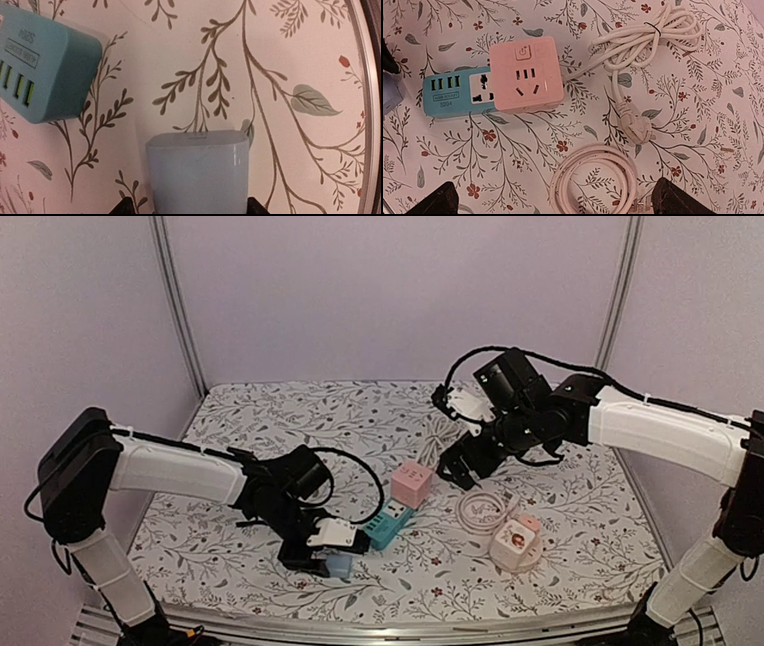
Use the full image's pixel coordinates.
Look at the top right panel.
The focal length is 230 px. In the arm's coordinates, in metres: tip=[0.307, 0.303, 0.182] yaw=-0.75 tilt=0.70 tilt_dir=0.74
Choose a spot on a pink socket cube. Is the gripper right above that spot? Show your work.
Pink socket cube: pixel (526, 74)
Going straight down, the gripper lands at: (544, 161)
Error right in the picture ≈ -0.017 m
Error up in the picture ≈ 0.081 m
Picture right, in the arm's axes = (cos(yaw), sin(yaw)) = (cos(-0.75), sin(-0.75)) = (0.732, -0.682)
Picture up, in the arm's axes = (-sin(yaw), cos(yaw)) = (0.682, 0.732)
Move = error right · picture right + error up · picture up = -0.017 · (0.732, -0.682) + 0.081 · (0.682, 0.732) = (0.043, 0.071) m
New position = tip + move = (0.307, 0.303) + (0.043, 0.071) = (0.350, 0.374) m
Distance to move = √(0.043² + 0.071²) = 0.083 m
Lined up (within 0.02 m)? 0.083 ≥ 0.02, so no
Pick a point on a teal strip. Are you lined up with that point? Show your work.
Teal strip: pixel (457, 94)
Going straight down, the gripper lands at: (544, 161)
Error right in the picture ≈ -0.098 m
Error up in the picture ≈ 0.074 m
Picture right, in the arm's axes = (cos(yaw), sin(yaw)) = (cos(-0.75), sin(-0.75)) = (0.732, -0.682)
Picture up, in the arm's axes = (-sin(yaw), cos(yaw)) = (0.682, 0.732)
Move = error right · picture right + error up · picture up = -0.098 · (0.732, -0.682) + 0.074 · (0.682, 0.732) = (-0.021, 0.121) m
New position = tip + move = (0.307, 0.303) + (-0.021, 0.121) = (0.286, 0.424) m
Distance to move = √((-0.021)² + 0.121²) = 0.123 m
Lined up (within 0.02 m)? 0.123 ≥ 0.02, so no
